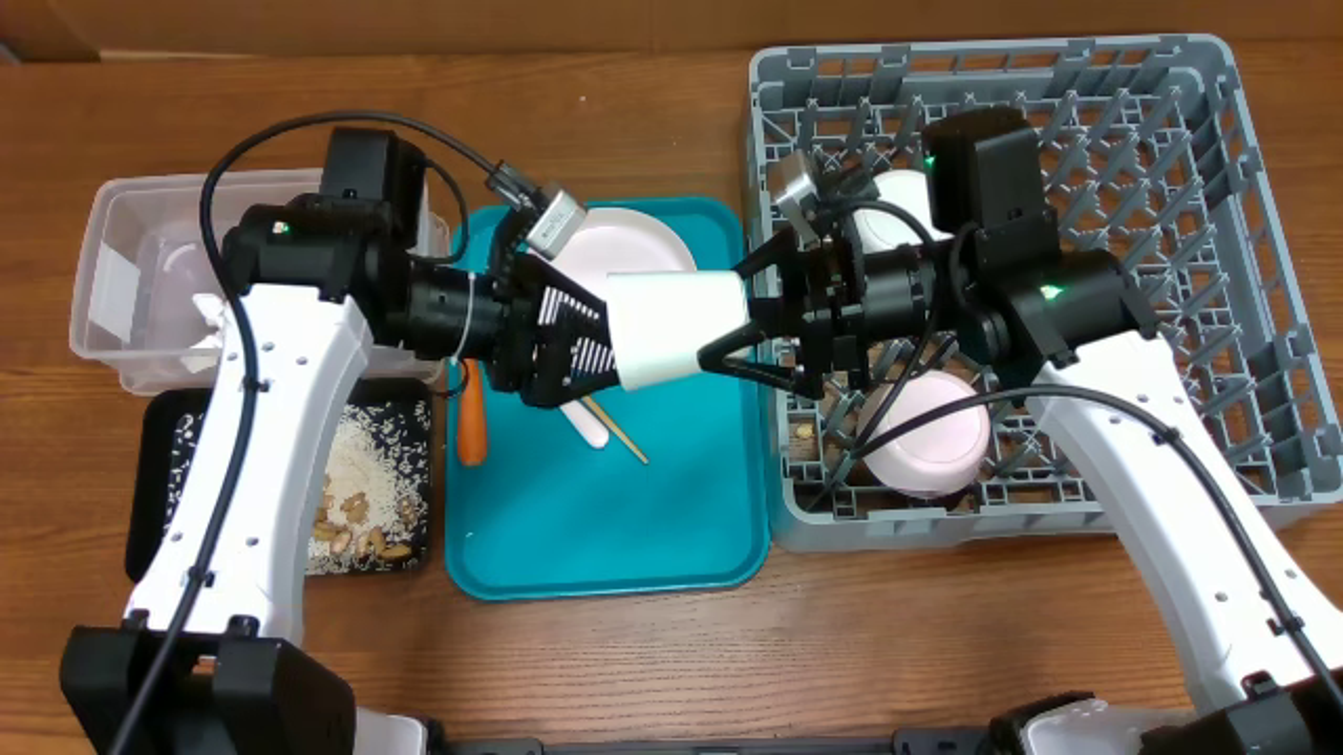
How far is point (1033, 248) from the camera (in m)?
0.548
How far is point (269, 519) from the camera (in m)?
0.430
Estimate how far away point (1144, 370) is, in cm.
47.9
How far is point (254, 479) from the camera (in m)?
0.437
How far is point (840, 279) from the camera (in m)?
0.572
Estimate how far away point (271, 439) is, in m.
0.448
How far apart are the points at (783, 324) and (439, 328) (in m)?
0.212
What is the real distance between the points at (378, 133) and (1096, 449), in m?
0.442
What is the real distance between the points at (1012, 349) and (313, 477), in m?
0.367
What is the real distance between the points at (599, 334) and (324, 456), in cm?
18.5
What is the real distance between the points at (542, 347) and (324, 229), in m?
0.141
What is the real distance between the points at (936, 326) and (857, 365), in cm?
5.7
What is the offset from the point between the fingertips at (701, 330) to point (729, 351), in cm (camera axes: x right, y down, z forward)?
1.6, 1.4, -3.3
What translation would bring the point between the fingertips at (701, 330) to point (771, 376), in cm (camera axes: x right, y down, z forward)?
4.2, 3.0, -2.6
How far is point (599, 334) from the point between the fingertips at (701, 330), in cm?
6.8
